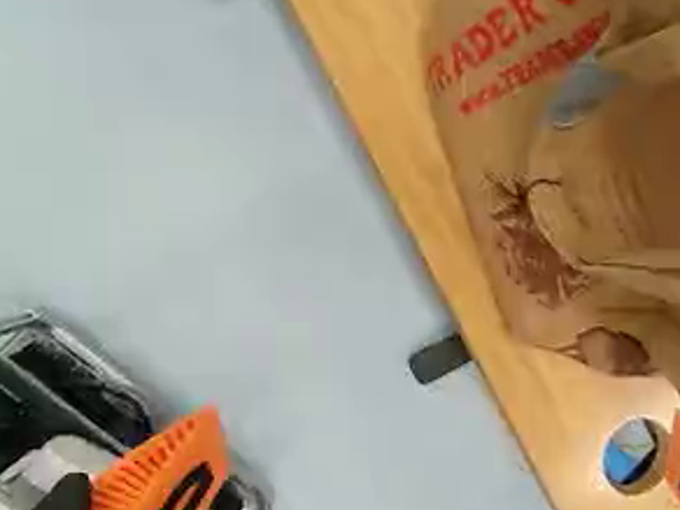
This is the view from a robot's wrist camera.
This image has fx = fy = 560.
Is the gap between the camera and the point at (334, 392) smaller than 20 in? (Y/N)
N.

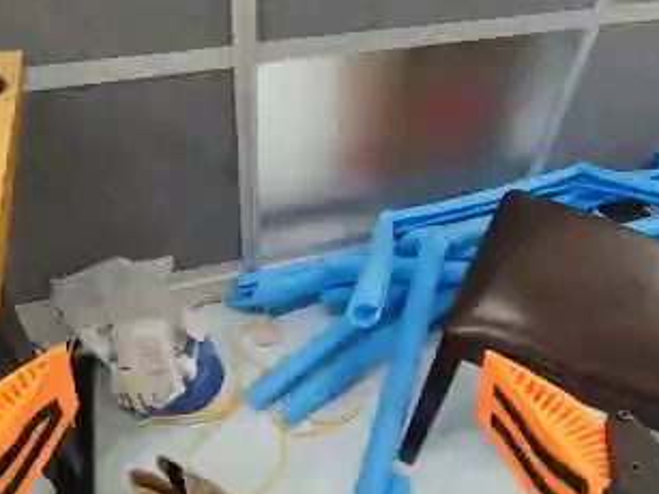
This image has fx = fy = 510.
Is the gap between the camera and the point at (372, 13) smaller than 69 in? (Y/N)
Y.

